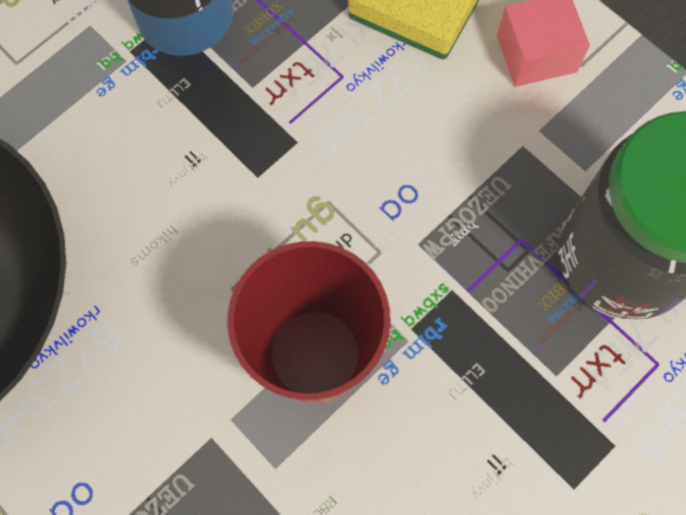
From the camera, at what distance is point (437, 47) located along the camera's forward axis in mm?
530

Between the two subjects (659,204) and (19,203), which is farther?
(19,203)

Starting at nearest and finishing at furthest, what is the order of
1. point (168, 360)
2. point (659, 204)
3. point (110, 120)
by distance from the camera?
point (659, 204) < point (168, 360) < point (110, 120)

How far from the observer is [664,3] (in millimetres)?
1488

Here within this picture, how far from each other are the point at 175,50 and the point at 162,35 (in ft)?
0.054

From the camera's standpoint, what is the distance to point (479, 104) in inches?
20.91

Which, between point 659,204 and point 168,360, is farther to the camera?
point 168,360

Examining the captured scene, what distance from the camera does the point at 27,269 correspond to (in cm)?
49.0

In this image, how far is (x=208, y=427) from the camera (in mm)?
475

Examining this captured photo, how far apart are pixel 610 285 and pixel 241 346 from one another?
183 millimetres

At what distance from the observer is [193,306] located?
1.624ft

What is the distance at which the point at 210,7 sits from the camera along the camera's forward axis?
0.512m

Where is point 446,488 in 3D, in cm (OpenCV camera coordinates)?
(5.3, 11.8, 46.5)

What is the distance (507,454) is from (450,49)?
0.234 meters

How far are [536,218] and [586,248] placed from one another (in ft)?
0.213

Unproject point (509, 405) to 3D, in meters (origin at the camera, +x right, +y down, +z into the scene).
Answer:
(0.087, 0.077, 0.478)

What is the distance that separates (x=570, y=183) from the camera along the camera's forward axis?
51.6cm

